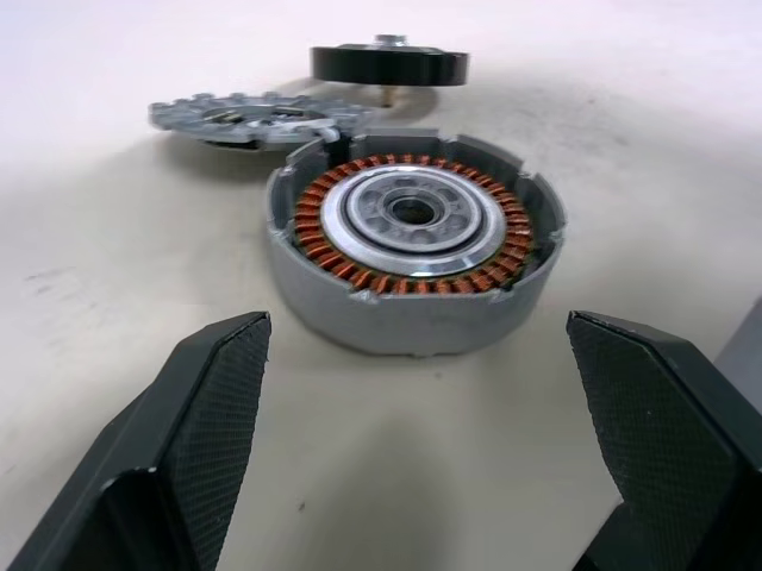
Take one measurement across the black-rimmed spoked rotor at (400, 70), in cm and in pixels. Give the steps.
Actual span ≈ 7.7 cm
Edges: (311, 70), (467, 70)
Span in the image = 467 − 311 = 156 px
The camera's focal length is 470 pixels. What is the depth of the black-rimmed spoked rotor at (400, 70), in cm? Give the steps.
Distance = focal length × actual span / span in the image = 470 × 7.7 / 156 = 23.2 cm
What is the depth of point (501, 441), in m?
0.12
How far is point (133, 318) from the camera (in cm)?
13.7
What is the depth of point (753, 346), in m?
0.14
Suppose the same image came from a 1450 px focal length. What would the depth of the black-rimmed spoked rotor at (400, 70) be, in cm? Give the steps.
Distance = focal length × actual span / span in the image = 1450 × 7.7 / 156 = 71.6 cm
